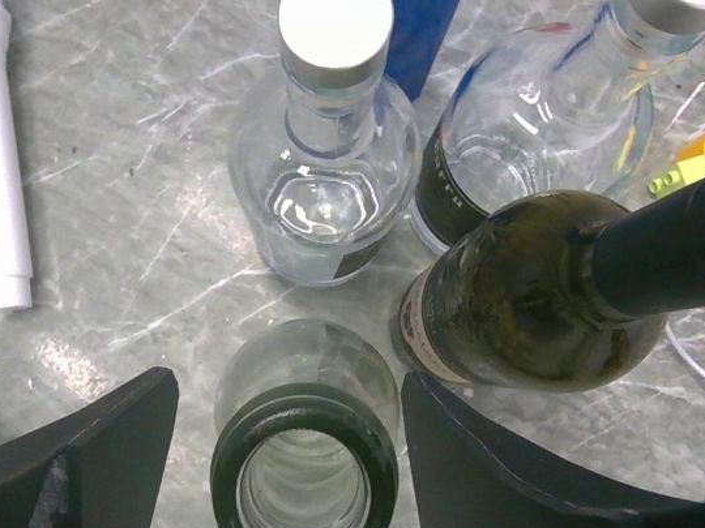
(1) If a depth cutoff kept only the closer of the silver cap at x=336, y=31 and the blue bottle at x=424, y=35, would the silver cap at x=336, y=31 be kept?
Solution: yes
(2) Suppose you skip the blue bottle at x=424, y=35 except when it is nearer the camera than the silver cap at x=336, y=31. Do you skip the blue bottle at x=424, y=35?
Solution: yes
